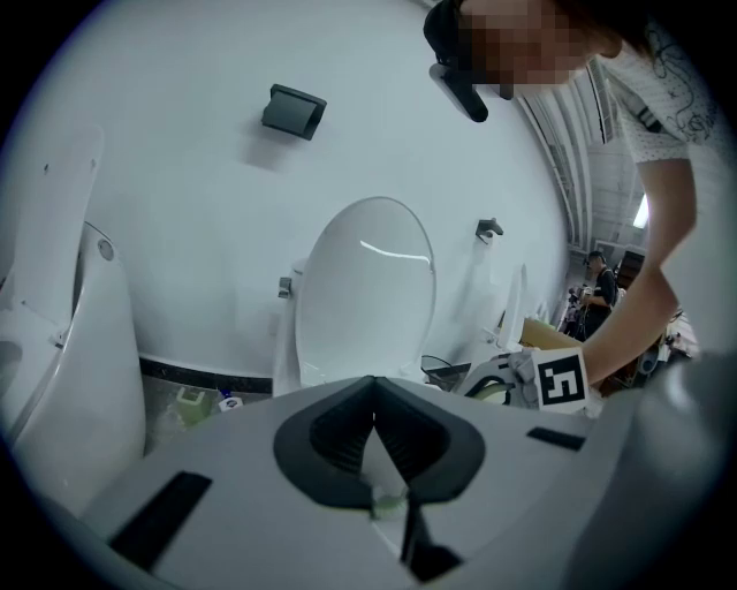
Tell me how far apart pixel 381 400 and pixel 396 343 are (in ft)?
1.152

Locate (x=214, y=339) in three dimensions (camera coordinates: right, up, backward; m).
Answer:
(-0.569, -0.165, -0.501)

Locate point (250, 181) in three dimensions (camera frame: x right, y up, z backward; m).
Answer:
(-0.369, 0.349, -0.418)

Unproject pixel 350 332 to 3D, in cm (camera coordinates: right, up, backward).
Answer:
(-4.2, -8.3, -37.2)

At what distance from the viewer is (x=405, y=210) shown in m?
0.402

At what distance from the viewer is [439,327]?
1.005m

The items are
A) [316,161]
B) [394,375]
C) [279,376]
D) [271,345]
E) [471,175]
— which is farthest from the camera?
[471,175]

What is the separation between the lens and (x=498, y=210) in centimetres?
94.9

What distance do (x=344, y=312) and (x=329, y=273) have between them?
88mm

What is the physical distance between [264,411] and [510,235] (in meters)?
1.627

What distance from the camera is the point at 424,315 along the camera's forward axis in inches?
18.19

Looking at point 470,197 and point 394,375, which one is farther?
point 470,197

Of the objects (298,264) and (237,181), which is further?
(237,181)

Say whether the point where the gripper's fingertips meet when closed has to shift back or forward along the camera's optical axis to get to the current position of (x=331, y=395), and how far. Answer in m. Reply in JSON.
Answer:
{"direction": "back", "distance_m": 0.030}

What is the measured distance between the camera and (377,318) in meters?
0.399

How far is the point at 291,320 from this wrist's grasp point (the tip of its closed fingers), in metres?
0.253

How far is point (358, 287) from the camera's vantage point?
36.7cm

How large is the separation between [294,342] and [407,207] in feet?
1.315

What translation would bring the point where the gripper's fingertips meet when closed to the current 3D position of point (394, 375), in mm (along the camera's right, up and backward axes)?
(56, -160, -321)

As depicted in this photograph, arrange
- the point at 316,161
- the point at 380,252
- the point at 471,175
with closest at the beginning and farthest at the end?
the point at 380,252 → the point at 316,161 → the point at 471,175

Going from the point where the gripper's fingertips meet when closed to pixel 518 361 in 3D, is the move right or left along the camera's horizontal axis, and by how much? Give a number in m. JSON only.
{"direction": "right", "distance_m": 0.189}

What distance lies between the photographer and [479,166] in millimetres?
773

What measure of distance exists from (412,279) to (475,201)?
0.799 meters

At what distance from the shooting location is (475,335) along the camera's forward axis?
1257mm

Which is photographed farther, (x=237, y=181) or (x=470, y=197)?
(x=470, y=197)

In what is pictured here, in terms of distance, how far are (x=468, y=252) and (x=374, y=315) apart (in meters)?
0.824

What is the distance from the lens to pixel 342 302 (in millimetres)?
354
